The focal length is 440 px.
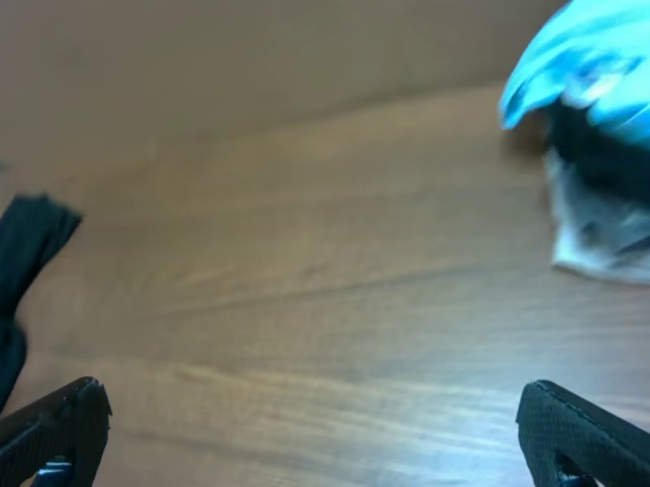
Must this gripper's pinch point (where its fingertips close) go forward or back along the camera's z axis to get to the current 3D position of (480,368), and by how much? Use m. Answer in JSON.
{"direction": "forward", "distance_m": 0.289}

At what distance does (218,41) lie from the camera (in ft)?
1.793

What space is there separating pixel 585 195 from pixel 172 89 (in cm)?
54.4

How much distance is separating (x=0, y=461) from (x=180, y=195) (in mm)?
621

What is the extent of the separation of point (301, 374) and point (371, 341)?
77 mm

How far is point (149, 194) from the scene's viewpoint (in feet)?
2.231

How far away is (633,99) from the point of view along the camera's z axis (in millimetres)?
301

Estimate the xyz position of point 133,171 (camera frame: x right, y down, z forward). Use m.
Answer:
(-0.323, -0.122, 0.729)

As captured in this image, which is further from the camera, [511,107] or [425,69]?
[425,69]

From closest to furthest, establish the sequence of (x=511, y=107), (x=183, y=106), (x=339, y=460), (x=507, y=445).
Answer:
1. (x=507, y=445)
2. (x=339, y=460)
3. (x=511, y=107)
4. (x=183, y=106)

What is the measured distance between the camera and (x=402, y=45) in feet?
1.732

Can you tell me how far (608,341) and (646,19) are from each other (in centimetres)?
25.0

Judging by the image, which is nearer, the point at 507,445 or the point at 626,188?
the point at 626,188

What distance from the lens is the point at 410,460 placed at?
1.196 feet

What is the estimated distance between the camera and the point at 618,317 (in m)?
0.368

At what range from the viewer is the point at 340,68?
0.566 m

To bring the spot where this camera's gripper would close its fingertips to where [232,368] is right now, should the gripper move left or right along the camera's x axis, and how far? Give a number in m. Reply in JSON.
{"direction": "left", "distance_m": 0.097}

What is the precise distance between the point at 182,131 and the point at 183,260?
253 mm

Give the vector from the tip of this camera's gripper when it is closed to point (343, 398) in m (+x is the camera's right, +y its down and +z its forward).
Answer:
(0.020, 0.110, 0.316)

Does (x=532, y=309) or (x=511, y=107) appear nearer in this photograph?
(x=532, y=309)

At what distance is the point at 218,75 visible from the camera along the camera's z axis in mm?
596

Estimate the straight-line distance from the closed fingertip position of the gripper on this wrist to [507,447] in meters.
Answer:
0.317

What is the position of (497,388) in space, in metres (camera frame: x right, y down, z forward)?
(0.144, 0.122, 0.371)

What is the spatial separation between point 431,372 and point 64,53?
0.625 metres

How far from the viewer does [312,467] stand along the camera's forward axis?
38.8cm

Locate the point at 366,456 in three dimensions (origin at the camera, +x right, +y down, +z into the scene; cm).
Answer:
(3.5, 18.3, 37.8)

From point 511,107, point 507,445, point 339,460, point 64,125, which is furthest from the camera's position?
point 64,125
